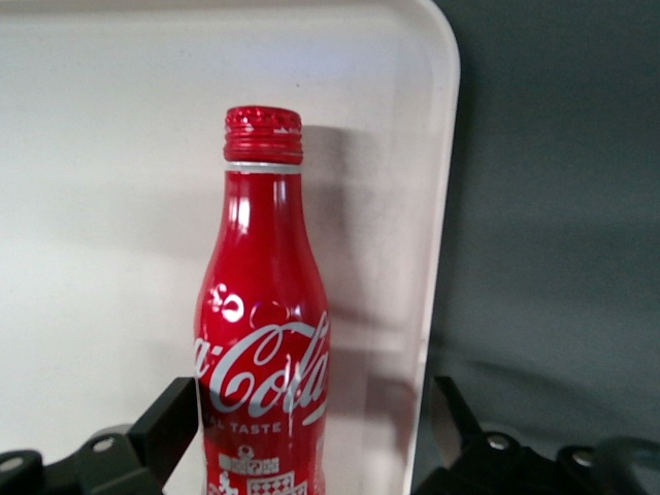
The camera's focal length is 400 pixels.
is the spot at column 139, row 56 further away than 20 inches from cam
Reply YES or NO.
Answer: NO.
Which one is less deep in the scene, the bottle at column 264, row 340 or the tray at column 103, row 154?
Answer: The bottle.
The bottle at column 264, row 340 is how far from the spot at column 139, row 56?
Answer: Around 6.2 inches.
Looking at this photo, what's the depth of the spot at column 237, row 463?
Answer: Around 5.4 inches.
